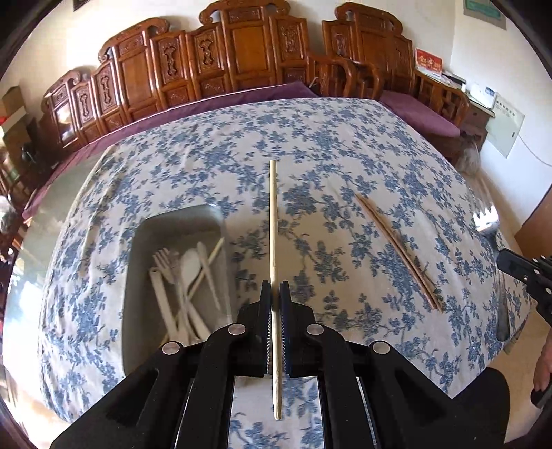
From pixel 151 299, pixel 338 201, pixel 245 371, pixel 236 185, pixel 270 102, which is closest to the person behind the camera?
pixel 245 371

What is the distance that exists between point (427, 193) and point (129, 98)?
60.56 inches

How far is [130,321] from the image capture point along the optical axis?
17.5 cm

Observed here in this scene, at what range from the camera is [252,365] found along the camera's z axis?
6.6 cm

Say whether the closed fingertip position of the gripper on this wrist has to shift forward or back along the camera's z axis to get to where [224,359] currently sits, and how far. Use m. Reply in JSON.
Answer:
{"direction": "back", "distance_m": 0.068}

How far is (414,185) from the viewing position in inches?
13.01

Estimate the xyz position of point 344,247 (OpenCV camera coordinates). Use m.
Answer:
(0.089, 0.016, 0.266)

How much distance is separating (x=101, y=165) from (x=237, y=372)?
0.697m

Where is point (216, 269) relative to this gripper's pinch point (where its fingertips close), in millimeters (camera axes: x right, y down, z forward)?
(-74, 8, 124)

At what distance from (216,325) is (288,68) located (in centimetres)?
132.2

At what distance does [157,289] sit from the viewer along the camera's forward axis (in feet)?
0.709

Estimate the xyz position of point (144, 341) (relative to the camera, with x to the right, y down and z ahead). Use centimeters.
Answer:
(-14.9, 12.1, 18.4)

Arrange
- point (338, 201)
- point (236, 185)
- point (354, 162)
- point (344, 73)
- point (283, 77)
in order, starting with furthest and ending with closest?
point (283, 77) → point (344, 73) → point (354, 162) → point (236, 185) → point (338, 201)

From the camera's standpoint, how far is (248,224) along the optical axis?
29.5 centimetres

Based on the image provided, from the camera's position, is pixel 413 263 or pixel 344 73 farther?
pixel 344 73

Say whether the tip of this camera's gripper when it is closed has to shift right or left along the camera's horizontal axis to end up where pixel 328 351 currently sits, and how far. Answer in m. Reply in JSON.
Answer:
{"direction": "right", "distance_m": 0.019}

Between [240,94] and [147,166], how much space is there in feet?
2.662

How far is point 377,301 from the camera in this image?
22.0cm

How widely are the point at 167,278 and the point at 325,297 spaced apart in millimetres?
189

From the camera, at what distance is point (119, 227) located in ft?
1.014

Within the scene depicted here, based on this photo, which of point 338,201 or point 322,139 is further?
point 322,139

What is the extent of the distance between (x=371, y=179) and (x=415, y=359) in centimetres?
29.3

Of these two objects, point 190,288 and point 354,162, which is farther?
point 354,162

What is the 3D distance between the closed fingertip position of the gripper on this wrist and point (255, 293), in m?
0.114

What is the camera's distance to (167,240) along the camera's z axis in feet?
0.898

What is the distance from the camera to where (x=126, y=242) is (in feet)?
0.945

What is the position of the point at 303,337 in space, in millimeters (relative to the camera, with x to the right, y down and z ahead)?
(11, 40, 76)
